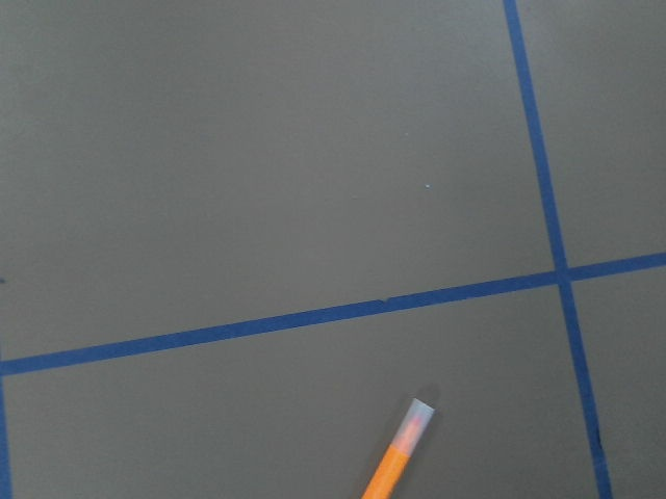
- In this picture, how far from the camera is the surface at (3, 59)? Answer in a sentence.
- The estimated depth of the surface at (3, 59) from the camera is 34.7 centimeters.
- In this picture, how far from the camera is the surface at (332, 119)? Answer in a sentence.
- The estimated depth of the surface at (332, 119) from the camera is 35.8 centimeters.
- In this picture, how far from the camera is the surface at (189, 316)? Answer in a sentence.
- The estimated depth of the surface at (189, 316) from the camera is 33.8 centimeters.
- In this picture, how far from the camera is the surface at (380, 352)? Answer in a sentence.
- The estimated depth of the surface at (380, 352) from the camera is 34.4 centimeters.
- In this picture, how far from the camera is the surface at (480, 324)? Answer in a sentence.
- The estimated depth of the surface at (480, 324) from the camera is 35.0 centimeters.
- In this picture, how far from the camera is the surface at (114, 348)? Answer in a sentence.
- The estimated depth of the surface at (114, 348) from the camera is 33.3 centimeters.
